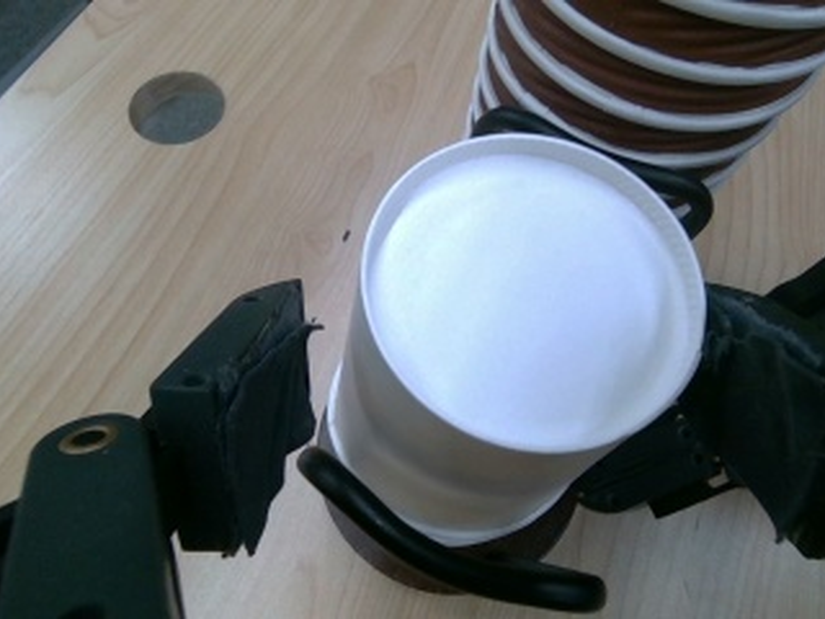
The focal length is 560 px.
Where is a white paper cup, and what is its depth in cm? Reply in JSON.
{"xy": [524, 352], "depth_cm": 9.8}
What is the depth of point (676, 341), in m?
0.099
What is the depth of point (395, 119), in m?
0.303
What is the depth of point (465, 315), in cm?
9.9
